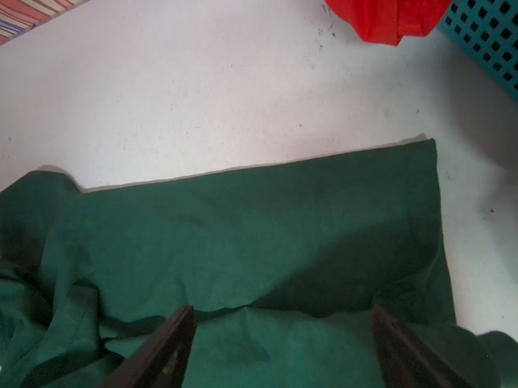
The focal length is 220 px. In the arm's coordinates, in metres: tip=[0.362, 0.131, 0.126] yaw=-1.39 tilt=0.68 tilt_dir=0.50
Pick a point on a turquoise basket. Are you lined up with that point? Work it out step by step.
Turquoise basket: at (508, 32)
Spot straight below the gripper: (309, 271)
Offset right in the picture ≈ 0.147 m
Offset up in the picture ≈ 0.159 m
Picture right, in the arm's axes = (cos(yaw), sin(yaw)) = (cos(-1.39), sin(-1.39)) = (0.180, -0.984)
Picture up, in the arm's axes = (-sin(yaw), cos(yaw)) = (0.984, 0.180)
Move = offset right × picture right + offset up × picture up = 0.147 × (0.180, -0.984) + 0.159 × (0.984, 0.180) = (0.183, -0.116) m
Target = tip + move = (0.362, 0.131) + (0.183, -0.116) = (0.545, 0.015) m
Distance to move = √(0.183² + (-0.116)²) = 0.217 m
Lined up (within 0.02 m)? 0.217 ≥ 0.02, so no
